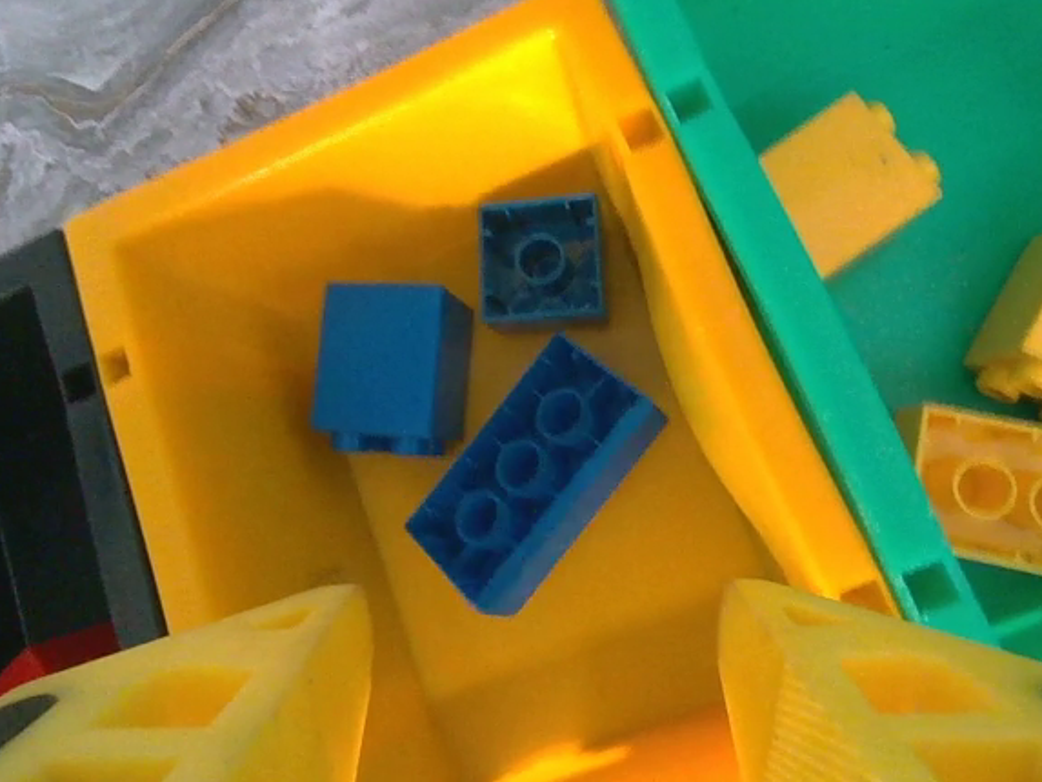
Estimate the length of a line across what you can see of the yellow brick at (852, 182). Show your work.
Actual span ≈ 3.2 cm
Edge pixels: (811, 121), (889, 235)
Apparent span = √((889 − 811)² + (235 − 121)²) = 138 px
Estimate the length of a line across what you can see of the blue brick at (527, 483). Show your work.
Actual span ≈ 5.7 cm
Edge pixels: (452, 580), (614, 375)
Apparent span = √((614 − 452)² + (580 − 375)²) = 261 px
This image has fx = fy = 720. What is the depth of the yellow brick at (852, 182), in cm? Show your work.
Distance from the camera = focal length × actual span / apparent span = 720 × 3.2 / 138 = 16.7 cm
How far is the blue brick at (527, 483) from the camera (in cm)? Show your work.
Distance from the camera = focal length × actual span / apparent span = 720 × 5.7 / 261 = 15.7 cm
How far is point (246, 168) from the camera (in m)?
0.14
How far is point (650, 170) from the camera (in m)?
0.13
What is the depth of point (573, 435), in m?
0.15
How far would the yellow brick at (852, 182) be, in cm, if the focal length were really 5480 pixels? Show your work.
Distance from the camera = focal length × actual span / apparent span = 5480 × 3.2 / 138 = 127.1 cm
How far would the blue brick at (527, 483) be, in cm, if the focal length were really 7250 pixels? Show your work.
Distance from the camera = focal length × actual span / apparent span = 7250 × 5.7 / 261 = 158.3 cm
